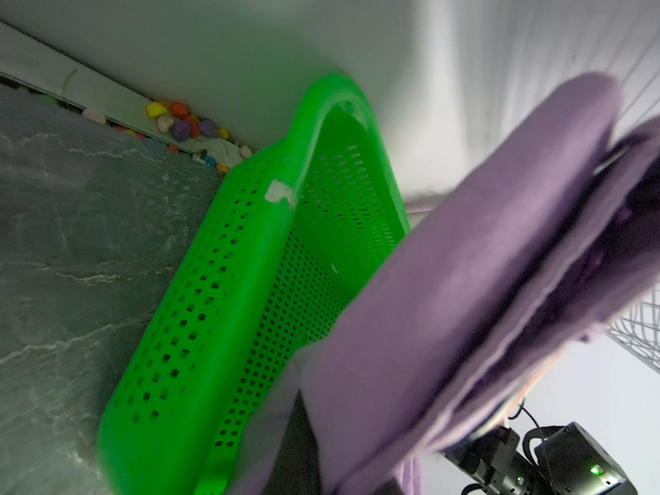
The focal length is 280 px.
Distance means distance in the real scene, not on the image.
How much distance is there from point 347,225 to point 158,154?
6.68 inches

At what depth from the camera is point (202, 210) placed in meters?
0.19

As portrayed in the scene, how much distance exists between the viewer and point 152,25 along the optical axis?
0.12 m

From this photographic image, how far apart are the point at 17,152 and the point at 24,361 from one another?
82 mm

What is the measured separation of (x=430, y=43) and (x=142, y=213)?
0.578ft

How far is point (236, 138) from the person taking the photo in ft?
0.72

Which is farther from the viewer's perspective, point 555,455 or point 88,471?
point 555,455

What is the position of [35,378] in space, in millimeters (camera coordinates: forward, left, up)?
(114, 126, -53)

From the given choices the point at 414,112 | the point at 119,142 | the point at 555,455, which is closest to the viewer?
the point at 119,142

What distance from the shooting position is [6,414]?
10.7 centimetres

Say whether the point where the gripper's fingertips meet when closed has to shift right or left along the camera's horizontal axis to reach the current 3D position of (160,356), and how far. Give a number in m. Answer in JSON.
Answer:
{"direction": "left", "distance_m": 0.075}

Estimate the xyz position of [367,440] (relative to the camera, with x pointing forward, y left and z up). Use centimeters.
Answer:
(6.4, -0.8, -4.1)

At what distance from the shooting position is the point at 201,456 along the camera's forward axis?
9.7cm

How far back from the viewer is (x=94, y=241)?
0.438 feet

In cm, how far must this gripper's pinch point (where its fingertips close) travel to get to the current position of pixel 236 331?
4.0

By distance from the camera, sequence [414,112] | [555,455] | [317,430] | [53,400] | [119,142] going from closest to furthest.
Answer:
[317,430] < [53,400] < [119,142] < [414,112] < [555,455]

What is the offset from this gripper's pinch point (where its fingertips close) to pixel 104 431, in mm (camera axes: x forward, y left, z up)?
(23, 96, -27)

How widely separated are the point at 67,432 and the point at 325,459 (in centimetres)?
13.7

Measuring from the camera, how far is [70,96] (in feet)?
0.42

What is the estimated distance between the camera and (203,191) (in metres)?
0.19

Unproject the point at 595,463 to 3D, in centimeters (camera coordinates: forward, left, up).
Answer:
(28.0, -25.6, -19.6)

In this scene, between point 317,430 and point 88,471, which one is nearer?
point 317,430

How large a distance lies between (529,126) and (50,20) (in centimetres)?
18.6

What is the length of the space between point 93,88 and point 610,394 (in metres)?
0.88

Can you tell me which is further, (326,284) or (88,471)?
(326,284)

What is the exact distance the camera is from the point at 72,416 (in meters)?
0.12

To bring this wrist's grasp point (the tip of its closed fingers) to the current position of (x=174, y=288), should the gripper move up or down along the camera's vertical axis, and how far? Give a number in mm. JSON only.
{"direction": "up", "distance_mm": 28}
